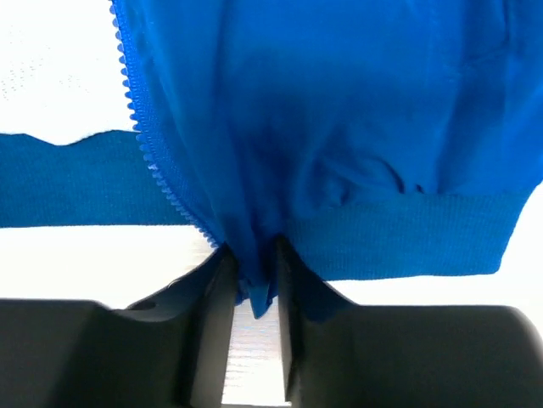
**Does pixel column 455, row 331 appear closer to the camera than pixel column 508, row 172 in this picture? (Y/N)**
Y.

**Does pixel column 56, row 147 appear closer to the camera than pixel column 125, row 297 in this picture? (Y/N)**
Y.

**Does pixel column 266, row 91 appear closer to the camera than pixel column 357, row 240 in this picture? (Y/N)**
Y.

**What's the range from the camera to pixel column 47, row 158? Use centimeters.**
11.9 cm.

